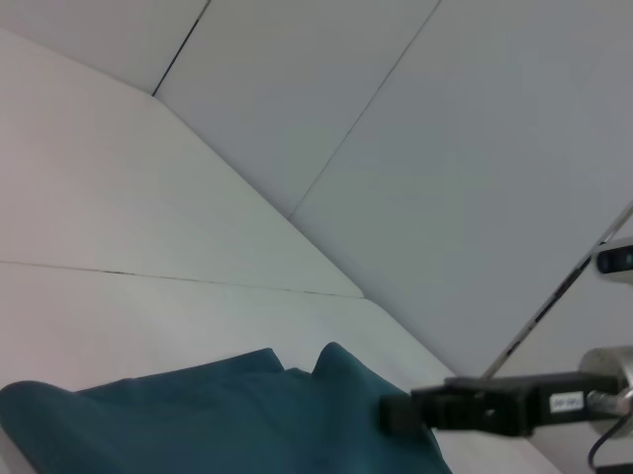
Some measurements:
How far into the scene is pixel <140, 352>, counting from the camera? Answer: 39.5 centimeters
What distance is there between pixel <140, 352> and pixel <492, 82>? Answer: 61.8 centimeters
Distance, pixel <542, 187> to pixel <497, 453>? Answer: 33.2 centimeters
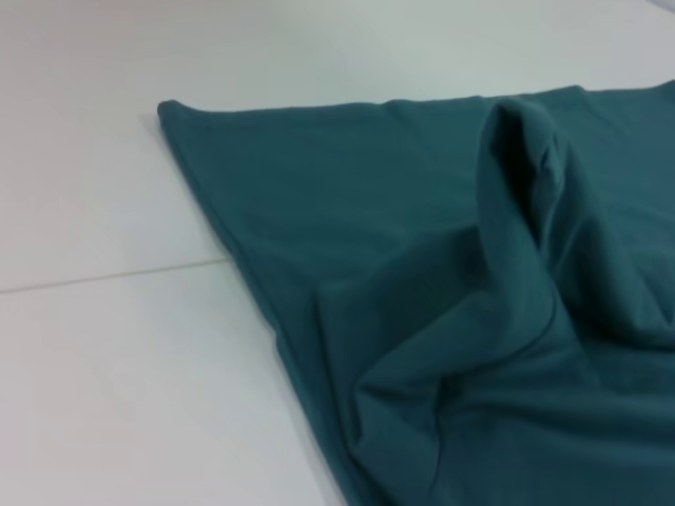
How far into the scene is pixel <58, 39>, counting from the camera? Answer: 52.4 centimeters
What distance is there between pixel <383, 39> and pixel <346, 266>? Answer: 37.7 centimeters
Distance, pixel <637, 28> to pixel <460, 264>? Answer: 69.2 centimeters
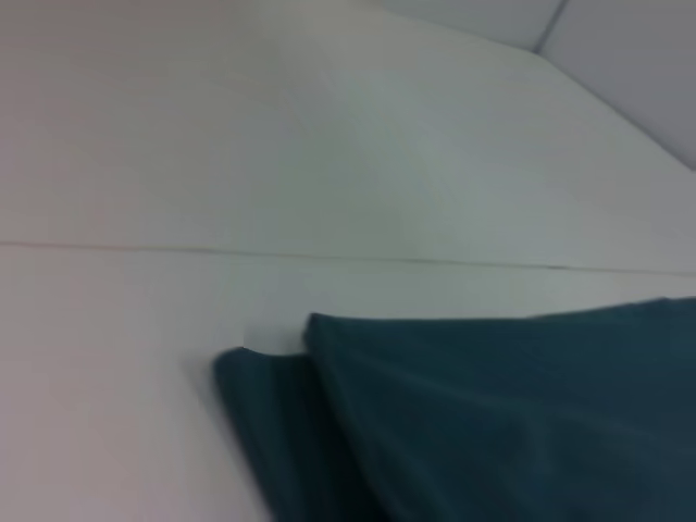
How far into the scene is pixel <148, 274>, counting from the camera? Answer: 32.3 centimeters
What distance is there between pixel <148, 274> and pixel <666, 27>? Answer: 89.7 centimeters
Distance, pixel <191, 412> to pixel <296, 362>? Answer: 5.7 centimeters
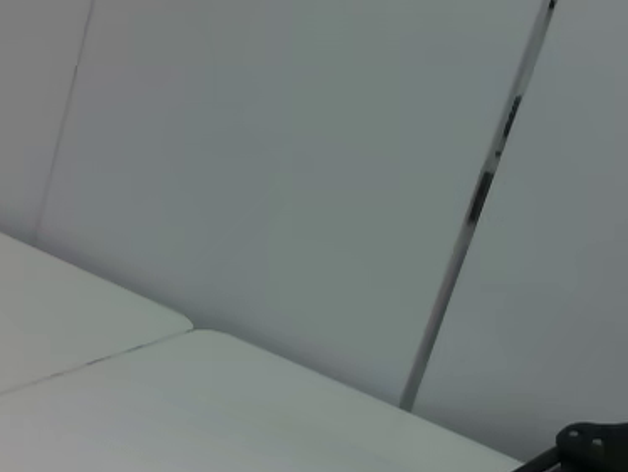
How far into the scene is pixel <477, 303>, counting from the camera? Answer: 80.9 centimeters
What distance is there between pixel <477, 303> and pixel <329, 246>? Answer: 13.0 centimeters
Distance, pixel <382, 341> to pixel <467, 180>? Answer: 15.2 centimeters
